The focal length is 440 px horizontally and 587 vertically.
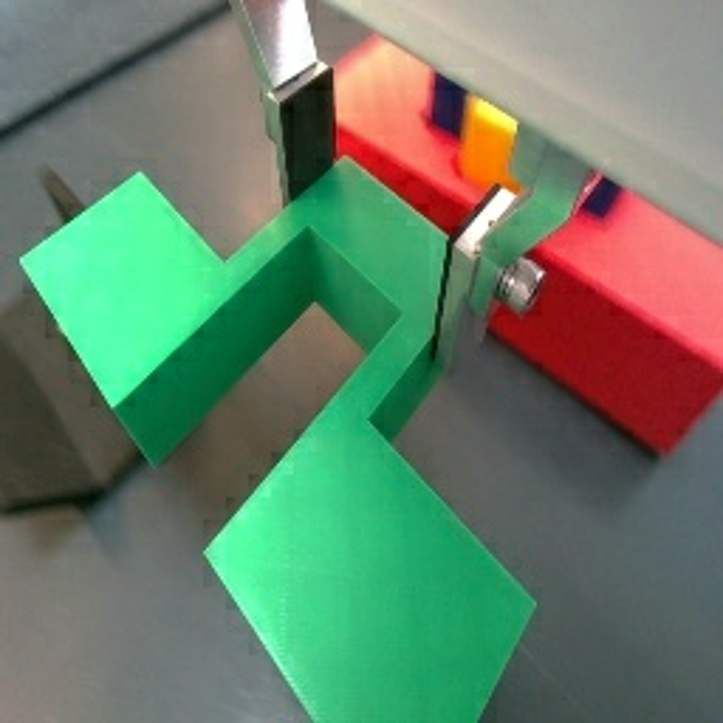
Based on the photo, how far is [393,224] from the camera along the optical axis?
15.6cm

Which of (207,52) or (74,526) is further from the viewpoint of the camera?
(207,52)

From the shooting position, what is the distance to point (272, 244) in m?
0.152

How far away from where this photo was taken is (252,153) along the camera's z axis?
0.323 m

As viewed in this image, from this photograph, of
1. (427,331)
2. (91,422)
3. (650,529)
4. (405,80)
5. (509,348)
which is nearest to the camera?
(427,331)

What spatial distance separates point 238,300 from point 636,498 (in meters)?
0.185

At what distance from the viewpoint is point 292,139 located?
0.486 feet

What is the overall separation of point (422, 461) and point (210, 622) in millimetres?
105

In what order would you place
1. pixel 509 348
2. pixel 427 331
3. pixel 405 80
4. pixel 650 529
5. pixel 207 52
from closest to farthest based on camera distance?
pixel 427 331, pixel 650 529, pixel 509 348, pixel 405 80, pixel 207 52

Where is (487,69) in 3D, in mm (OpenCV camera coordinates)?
(21, -35, 69)

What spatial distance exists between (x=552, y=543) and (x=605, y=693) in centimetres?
4.4

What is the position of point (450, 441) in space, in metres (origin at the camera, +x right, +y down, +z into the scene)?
(0.047, 0.029, 0.213)

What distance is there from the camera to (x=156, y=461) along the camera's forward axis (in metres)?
0.149

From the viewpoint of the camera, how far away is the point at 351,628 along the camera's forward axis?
10.1 cm

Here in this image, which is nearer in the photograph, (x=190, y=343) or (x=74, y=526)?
(x=190, y=343)

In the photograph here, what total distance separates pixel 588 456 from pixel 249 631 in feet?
0.540

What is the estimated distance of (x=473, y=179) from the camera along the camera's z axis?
217 mm

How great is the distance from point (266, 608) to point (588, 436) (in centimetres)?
17.5

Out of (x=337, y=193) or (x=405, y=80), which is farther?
(x=405, y=80)

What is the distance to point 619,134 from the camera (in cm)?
6.0

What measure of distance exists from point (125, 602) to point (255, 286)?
0.384ft

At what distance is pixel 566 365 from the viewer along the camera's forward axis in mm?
216

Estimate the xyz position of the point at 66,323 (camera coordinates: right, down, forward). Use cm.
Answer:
(-9.2, -0.9, 14.0)
